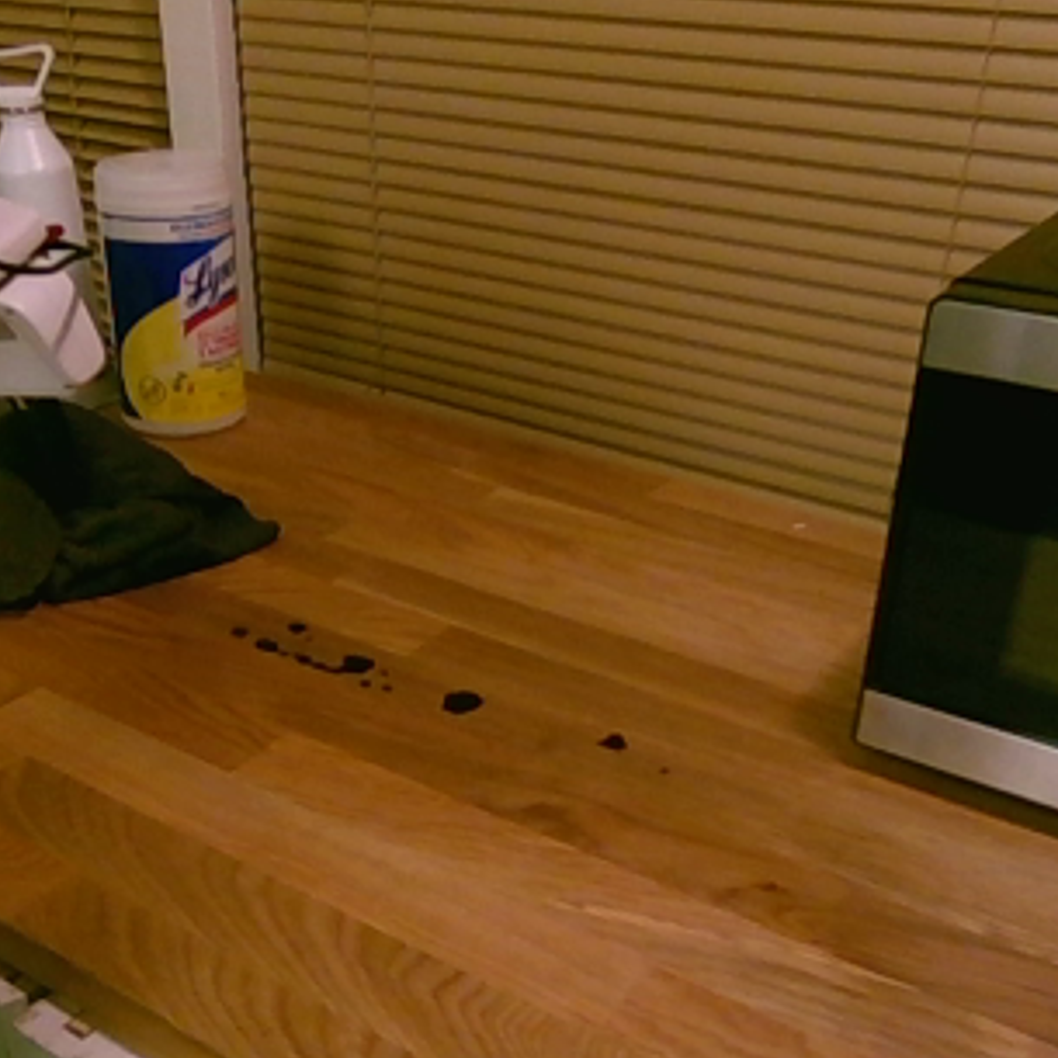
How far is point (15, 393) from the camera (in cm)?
83.7
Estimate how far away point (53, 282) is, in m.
0.796
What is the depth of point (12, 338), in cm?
80.7
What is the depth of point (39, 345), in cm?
79.1
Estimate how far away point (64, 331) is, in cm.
80.0
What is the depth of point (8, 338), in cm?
80.8
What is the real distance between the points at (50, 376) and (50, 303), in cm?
4.3
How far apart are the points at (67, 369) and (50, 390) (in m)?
0.024
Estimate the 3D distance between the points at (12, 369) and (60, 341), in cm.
4.4
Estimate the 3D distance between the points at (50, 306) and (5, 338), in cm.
3.9
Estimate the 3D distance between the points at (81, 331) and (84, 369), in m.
0.022
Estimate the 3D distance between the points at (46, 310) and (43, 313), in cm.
0.4
